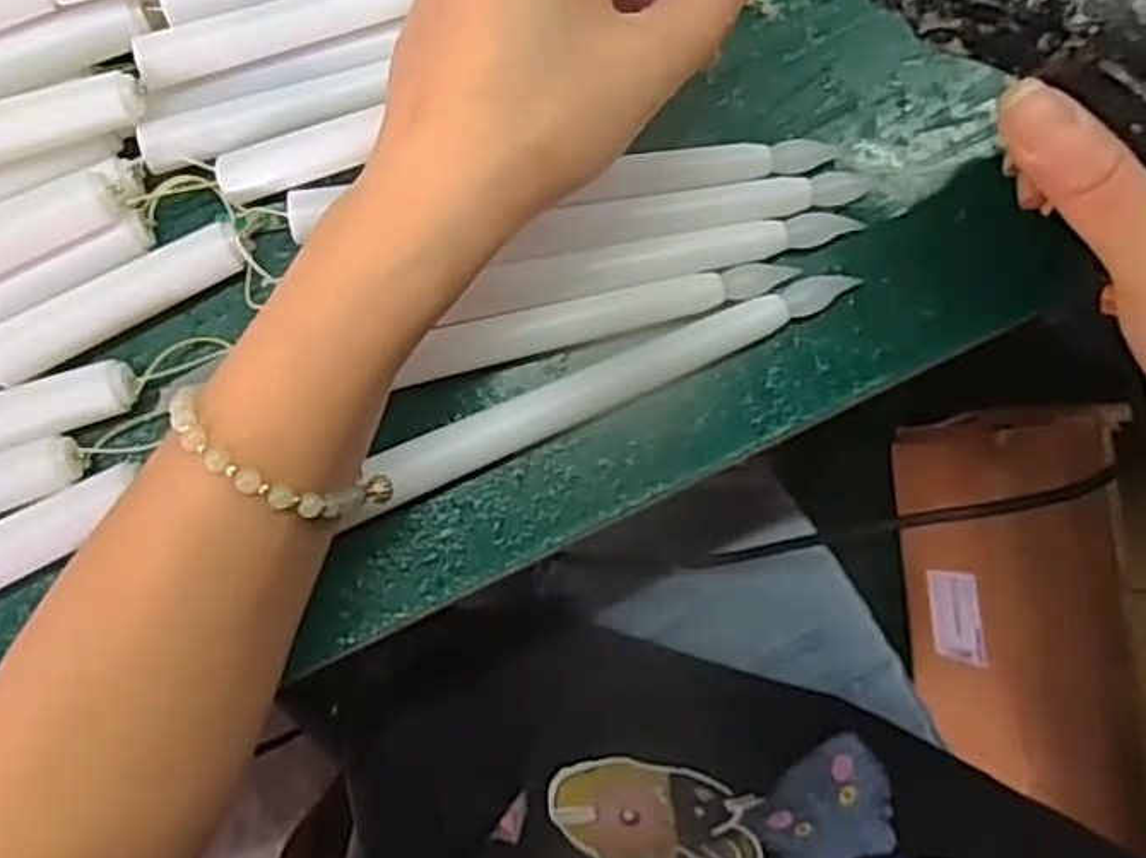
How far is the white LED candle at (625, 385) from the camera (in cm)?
29.9
